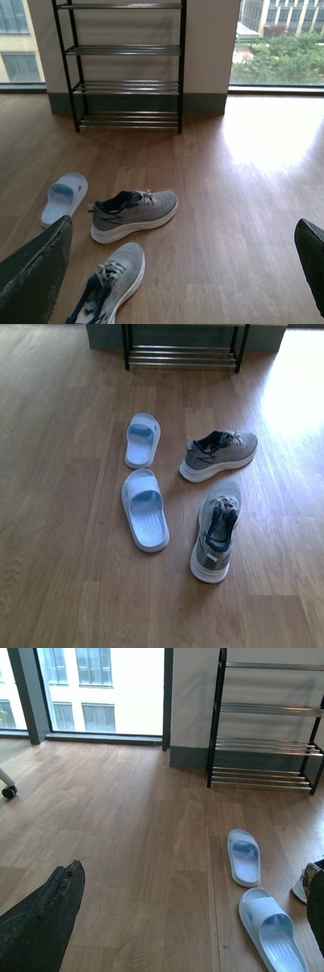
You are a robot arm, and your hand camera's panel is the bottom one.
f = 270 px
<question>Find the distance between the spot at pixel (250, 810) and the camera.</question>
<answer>42.3 in, roughly.</answer>
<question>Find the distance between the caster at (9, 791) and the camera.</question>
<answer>47.8 in, roughly.</answer>
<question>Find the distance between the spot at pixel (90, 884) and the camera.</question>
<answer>30.4 in, roughly.</answer>
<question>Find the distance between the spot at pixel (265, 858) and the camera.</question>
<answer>33.2 in, roughly.</answer>
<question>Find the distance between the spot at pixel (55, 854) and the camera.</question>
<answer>34.1 in, roughly.</answer>
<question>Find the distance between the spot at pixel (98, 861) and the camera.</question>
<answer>33.0 in, roughly.</answer>
